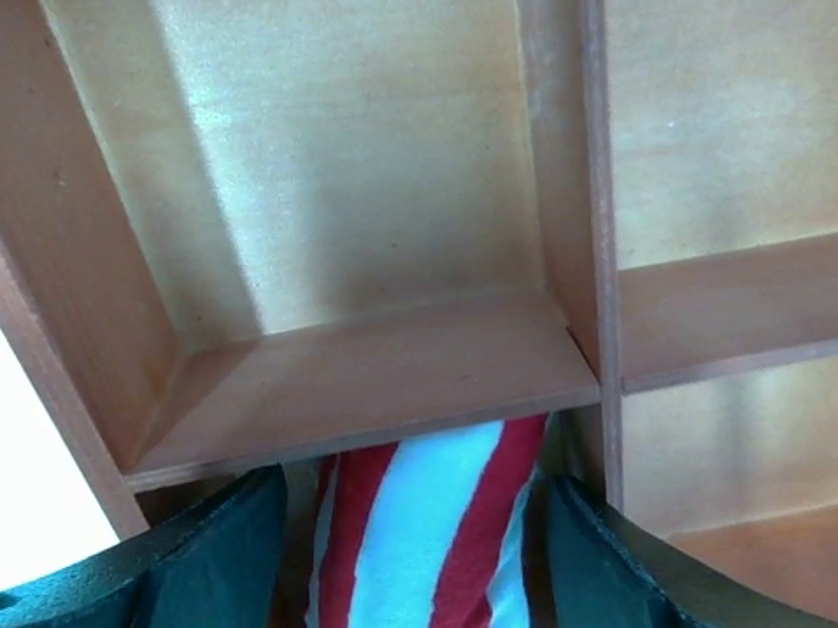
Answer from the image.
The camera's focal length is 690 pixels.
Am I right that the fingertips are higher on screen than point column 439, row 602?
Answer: yes
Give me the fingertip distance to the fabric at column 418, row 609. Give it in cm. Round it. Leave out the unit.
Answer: 3
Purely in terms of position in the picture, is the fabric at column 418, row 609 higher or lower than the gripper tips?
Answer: lower
